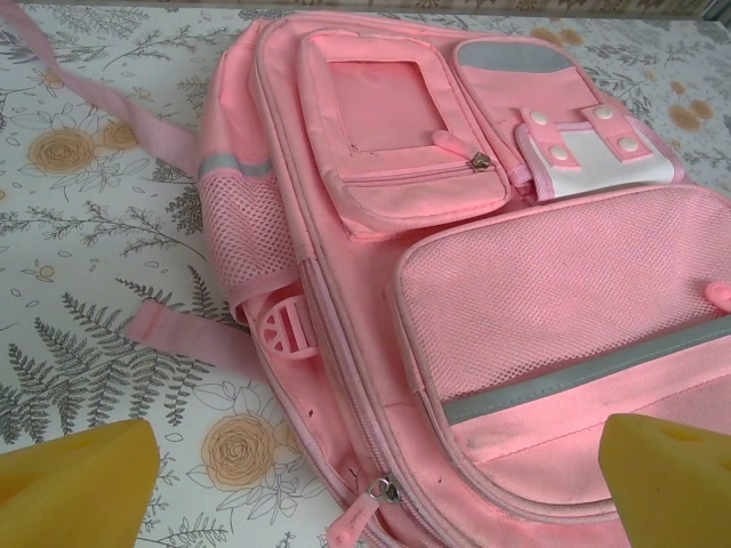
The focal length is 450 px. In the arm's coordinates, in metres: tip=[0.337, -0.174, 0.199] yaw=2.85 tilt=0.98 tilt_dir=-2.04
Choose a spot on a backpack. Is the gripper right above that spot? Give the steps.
Backpack: pixel (514, 285)
Where the gripper would land: (297, 491)
Offset right in the image ≈ 0.098 m
Offset up in the image ≈ 0.092 m
Image right, in the arm's axes = (cos(yaw), sin(yaw)) = (cos(2.85), sin(2.85)) = (-0.958, 0.287)
Image up, in the arm's axes = (-sin(yaw), cos(yaw)) = (-0.287, -0.958)
Move = offset right × image right + offset up × image up = 0.098 × (-0.958, 0.287) + 0.092 × (-0.287, -0.958) = (-0.120, -0.060) m
Goal = tip + move = (0.337, -0.174) + (-0.120, -0.060) = (0.217, -0.234) m
Distance to move = √((-0.120)² + (-0.060)²) = 0.134 m
Lined up (within 0.02 m)? 0.134 ≥ 0.02, so no
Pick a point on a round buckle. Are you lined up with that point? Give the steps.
Round buckle: pixel (286, 331)
Where the gripper would land: (297, 491)
Offset right in the image ≈ -0.016 m
Offset up in the image ≈ 0.071 m
Image right, in the arm's axes = (cos(yaw), sin(yaw)) = (cos(2.85), sin(2.85)) = (-0.958, 0.287)
Image up, in the arm's axes = (-sin(yaw), cos(yaw)) = (-0.287, -0.958)
Move = offset right × image right + offset up × image up = -0.016 × (-0.958, 0.287) + 0.071 × (-0.287, -0.958) = (-0.005, -0.073) m
Goal = tip + move = (0.337, -0.174) + (-0.005, -0.073) = (0.332, -0.247) m
Distance to move = √((-0.005)² + (-0.073)²) = 0.073 m
Lined up (within 0.02 m)? 0.073 ≥ 0.02, so no
